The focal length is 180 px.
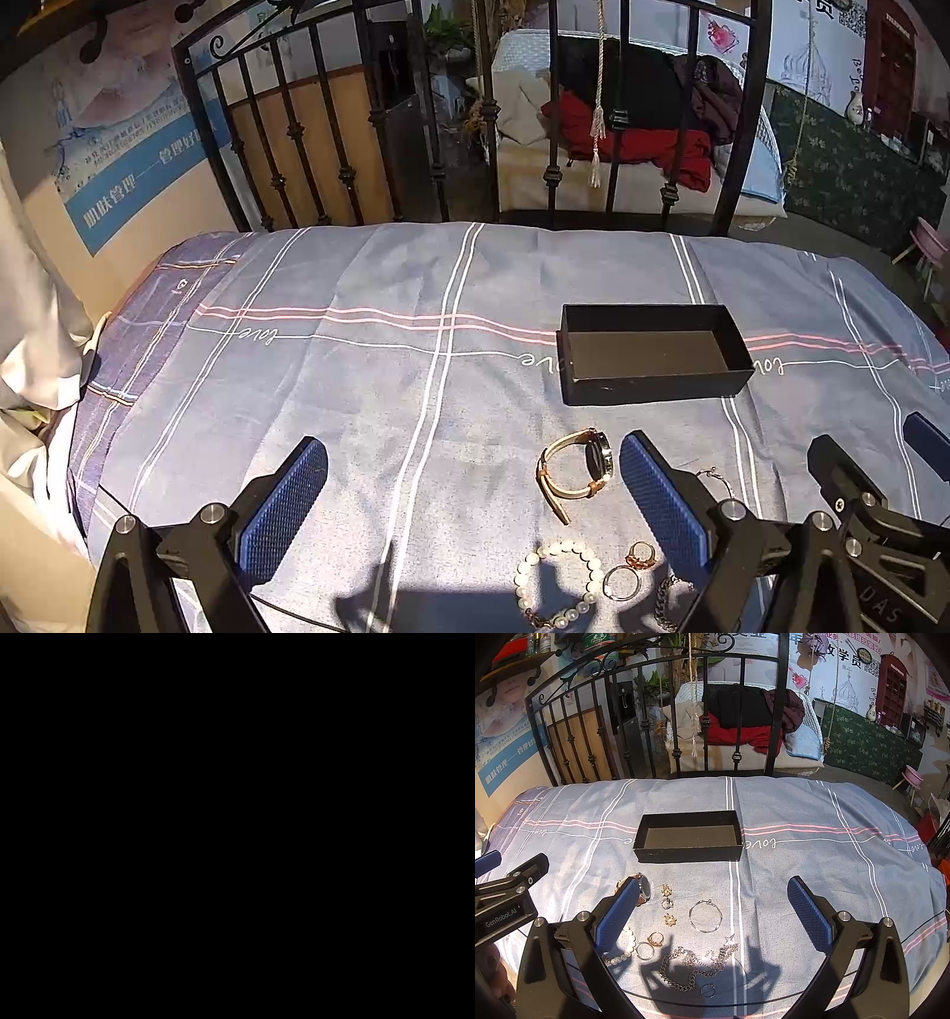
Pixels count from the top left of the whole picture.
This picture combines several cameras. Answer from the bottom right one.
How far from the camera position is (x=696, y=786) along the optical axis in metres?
0.50

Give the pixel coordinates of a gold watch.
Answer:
[644, 890]

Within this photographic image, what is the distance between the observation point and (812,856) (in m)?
0.32

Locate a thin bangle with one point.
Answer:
(706,915)

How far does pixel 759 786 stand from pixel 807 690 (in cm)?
143.1

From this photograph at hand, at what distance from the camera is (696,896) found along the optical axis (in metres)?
0.29

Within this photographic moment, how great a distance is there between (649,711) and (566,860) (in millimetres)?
1934

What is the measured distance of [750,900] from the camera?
27.6 centimetres

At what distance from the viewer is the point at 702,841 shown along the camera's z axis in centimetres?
37.3

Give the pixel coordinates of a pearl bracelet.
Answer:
(626, 953)

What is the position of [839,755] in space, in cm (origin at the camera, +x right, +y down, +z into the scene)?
(148.4, -80.1, 162.7)

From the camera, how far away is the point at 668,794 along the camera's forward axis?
470 millimetres

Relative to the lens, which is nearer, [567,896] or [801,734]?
[567,896]

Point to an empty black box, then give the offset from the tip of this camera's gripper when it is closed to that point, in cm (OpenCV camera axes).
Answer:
[690,841], offset (-4.7, -0.3, 24.6)

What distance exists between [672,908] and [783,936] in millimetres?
180

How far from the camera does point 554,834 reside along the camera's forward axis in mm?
363

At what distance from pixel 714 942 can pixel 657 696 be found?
213.8cm

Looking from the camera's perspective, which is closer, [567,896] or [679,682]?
[567,896]

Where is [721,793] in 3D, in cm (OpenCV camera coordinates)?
(2.5, -8.5, 47.9)

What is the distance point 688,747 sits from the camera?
3.615 feet

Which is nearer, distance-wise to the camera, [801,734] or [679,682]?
[801,734]

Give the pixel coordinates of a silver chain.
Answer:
[696, 964]
